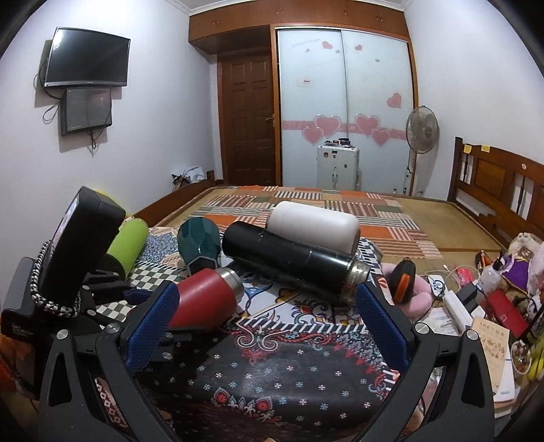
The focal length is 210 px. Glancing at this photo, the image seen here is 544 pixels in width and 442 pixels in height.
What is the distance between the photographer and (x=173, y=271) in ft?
1.040

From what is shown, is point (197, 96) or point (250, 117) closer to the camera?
point (197, 96)

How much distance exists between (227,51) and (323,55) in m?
1.481

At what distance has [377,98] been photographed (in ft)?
5.444

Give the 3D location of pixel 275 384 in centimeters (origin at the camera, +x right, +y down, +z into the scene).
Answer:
(0.8, 14.1, 14.7)

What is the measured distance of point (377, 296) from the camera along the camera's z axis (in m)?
0.092

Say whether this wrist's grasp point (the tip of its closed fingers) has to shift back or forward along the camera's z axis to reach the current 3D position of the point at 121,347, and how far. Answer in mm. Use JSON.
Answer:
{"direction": "back", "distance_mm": 73}

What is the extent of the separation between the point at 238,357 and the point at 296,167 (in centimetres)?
219.1

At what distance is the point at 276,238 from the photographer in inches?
10.84

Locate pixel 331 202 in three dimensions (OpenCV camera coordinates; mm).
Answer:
(372, -132, 1155)

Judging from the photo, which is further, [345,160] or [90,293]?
[345,160]

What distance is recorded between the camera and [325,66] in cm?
165.1

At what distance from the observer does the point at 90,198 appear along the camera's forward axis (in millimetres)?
76

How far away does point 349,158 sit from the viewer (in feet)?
5.451

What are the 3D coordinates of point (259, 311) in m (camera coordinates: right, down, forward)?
(-0.007, 0.103, 0.236)

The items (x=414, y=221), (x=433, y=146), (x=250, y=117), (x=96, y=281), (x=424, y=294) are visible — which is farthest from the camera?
(x=250, y=117)

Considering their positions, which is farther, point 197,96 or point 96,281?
point 197,96

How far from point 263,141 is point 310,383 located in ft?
9.381

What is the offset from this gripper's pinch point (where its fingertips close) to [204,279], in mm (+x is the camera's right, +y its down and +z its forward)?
(-64, 19, 75)

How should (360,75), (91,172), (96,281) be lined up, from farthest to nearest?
(360,75)
(91,172)
(96,281)

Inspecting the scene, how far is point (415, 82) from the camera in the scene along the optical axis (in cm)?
141.4

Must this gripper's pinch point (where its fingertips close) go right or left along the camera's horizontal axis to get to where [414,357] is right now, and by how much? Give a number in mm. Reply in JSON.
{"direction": "right", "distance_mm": 51}

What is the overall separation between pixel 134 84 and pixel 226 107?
1588 mm

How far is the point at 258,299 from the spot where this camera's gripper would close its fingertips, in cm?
14.0

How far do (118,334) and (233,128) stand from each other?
3.033m

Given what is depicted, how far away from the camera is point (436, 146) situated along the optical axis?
4.446ft

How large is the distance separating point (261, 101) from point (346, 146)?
1464 mm
